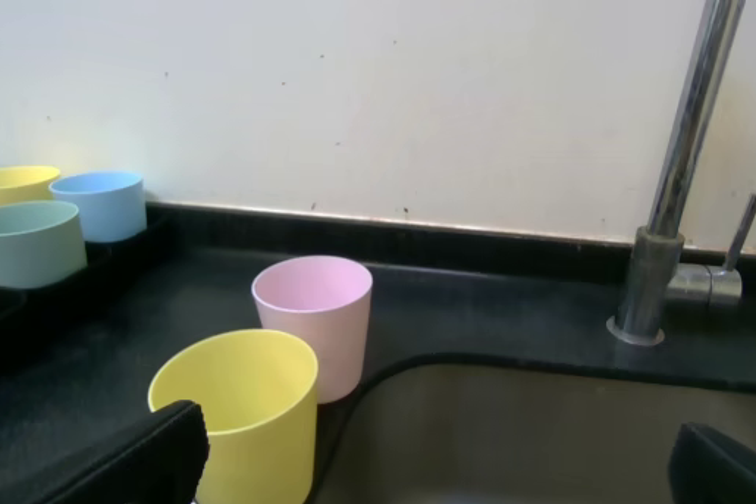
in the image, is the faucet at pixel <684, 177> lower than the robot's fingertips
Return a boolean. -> False.
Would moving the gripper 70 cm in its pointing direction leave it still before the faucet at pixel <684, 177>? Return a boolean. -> False
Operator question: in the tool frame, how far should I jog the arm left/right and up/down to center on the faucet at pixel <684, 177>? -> Move the gripper 17.6 cm right and 3.1 cm down.
